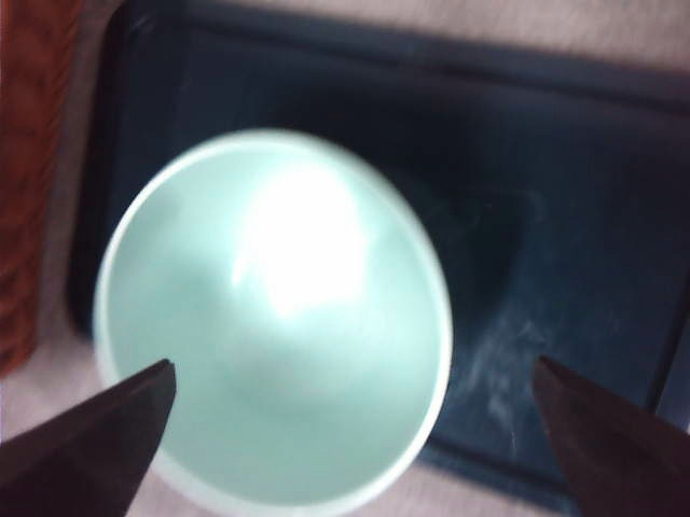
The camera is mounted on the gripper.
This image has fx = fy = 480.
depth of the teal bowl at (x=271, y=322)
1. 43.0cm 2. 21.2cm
2
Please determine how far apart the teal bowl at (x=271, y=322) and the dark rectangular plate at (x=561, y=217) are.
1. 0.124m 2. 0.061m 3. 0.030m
1
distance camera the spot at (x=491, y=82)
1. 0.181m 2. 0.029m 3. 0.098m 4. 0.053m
1
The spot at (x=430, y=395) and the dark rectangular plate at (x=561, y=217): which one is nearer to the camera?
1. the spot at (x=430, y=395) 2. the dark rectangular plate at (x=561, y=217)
1
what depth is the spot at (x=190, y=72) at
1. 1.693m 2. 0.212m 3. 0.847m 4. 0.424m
2
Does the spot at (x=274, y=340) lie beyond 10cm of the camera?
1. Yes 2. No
1
